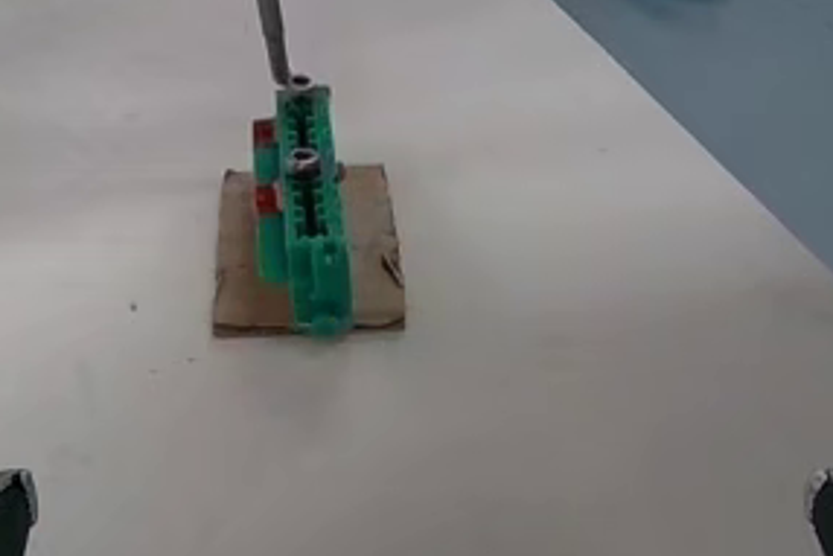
For the green terminal block, the width is 0.013 meters.
In this image, the depth of the green terminal block is roughly 0.171 meters.
